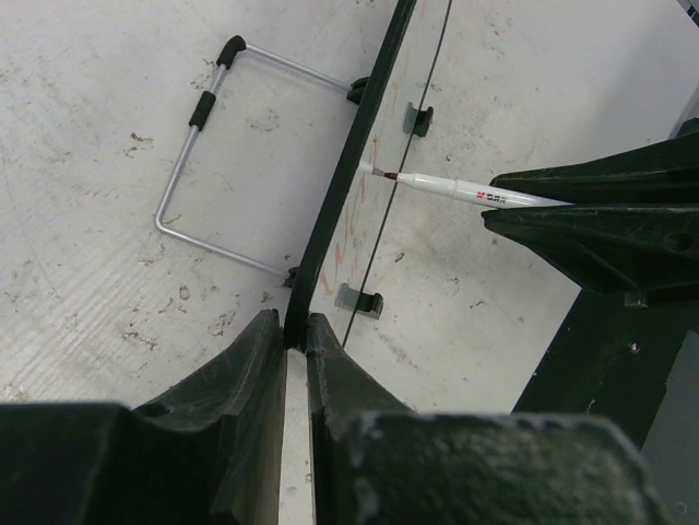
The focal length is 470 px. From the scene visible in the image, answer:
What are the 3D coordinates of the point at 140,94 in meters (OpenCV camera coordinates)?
(-0.143, -0.115, 0.313)

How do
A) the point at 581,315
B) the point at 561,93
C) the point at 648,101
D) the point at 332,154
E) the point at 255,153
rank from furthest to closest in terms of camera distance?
the point at 648,101
the point at 561,93
the point at 581,315
the point at 332,154
the point at 255,153

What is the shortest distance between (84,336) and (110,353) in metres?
0.019

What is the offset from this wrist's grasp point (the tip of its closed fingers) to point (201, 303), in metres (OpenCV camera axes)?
(-0.081, 0.008, 0.158)

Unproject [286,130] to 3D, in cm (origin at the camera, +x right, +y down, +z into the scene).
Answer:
(-4.7, -9.8, 35.1)

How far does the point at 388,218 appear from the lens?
0.378m

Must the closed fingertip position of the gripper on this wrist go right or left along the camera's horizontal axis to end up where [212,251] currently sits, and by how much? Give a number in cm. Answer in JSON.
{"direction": "left", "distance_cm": 7.5}

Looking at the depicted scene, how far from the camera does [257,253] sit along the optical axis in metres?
0.327

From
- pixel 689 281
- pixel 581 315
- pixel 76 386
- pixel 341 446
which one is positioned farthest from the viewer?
pixel 581 315

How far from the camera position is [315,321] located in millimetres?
128

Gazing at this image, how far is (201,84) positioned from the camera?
1.088 ft

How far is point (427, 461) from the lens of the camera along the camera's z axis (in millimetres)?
33

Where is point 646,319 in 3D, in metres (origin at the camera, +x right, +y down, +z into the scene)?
(0.284, 0.055, 0.475)

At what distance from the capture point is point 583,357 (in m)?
0.436

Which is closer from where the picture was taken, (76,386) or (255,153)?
(76,386)

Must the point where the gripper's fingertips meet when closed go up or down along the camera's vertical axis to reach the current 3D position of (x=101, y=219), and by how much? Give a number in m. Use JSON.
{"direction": "up", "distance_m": 0.047}

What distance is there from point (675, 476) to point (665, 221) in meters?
0.366

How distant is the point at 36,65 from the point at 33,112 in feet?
0.108

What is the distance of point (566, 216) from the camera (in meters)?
0.228

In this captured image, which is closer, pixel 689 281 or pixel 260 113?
pixel 689 281

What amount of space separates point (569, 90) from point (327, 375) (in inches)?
19.50

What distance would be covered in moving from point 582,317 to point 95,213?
1.348 feet

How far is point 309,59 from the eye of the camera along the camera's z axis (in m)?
0.371

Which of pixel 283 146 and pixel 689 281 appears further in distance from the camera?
pixel 283 146

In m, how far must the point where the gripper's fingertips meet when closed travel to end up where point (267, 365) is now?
0.050

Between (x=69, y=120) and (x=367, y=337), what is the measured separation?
0.827ft

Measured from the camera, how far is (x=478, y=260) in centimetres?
40.8
